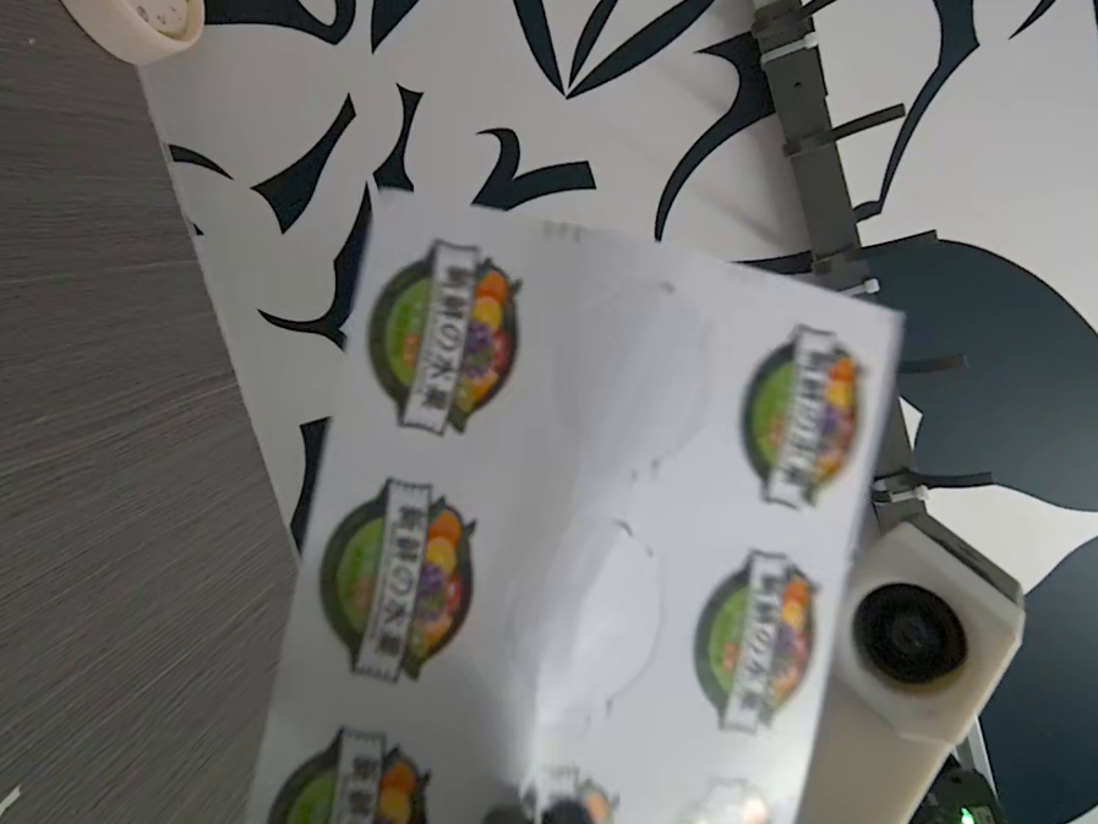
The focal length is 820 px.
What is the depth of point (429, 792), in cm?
9.6
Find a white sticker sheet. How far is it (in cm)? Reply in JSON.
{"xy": [612, 408], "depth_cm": 10.0}
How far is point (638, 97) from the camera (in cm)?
59.7
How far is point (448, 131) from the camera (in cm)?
63.2
